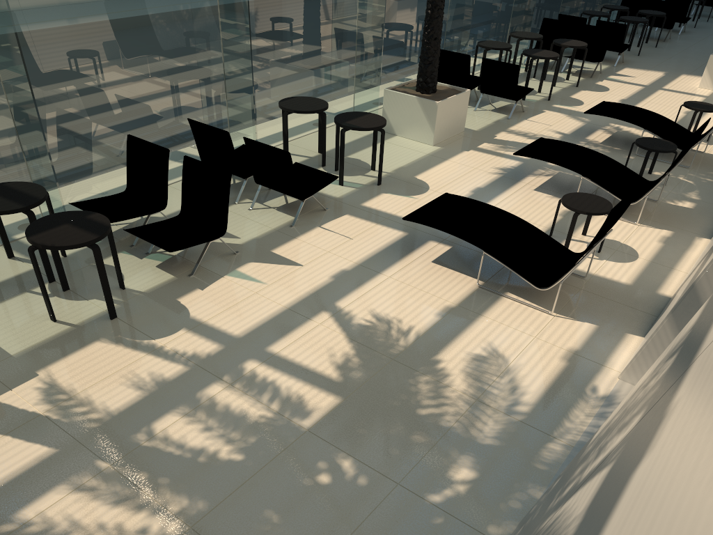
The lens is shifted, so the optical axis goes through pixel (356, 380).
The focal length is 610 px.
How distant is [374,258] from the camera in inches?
261

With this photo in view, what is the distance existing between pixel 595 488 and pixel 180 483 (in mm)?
3028

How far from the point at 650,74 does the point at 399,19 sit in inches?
276

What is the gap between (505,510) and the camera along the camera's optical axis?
405 cm

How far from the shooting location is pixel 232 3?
7.22m

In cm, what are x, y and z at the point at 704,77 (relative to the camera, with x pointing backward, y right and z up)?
(-1298, 744, 647)

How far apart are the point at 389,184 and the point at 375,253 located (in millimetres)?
1977

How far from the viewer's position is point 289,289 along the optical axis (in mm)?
6056

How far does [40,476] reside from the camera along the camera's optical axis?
13.4 feet

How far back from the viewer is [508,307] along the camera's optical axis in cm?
599

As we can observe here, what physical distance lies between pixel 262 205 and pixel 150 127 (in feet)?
5.24

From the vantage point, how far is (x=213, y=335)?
5.41 meters

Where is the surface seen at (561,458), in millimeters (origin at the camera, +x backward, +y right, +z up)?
(-4449, 1503, -568)

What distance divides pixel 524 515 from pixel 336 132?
6.07m

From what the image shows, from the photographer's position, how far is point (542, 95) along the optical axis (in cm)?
1204

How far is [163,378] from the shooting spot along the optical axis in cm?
492

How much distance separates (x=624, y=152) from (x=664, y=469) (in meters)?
10.1

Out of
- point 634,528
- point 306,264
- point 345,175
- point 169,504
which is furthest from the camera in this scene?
point 345,175

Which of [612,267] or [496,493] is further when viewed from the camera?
[612,267]

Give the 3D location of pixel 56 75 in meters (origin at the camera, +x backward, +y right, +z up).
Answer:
(-6.19, -3.06, 3.11)

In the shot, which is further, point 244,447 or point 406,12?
point 406,12

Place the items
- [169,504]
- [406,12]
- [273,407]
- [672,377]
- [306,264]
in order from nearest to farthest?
1. [672,377]
2. [169,504]
3. [273,407]
4. [306,264]
5. [406,12]

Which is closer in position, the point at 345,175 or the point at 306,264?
the point at 306,264
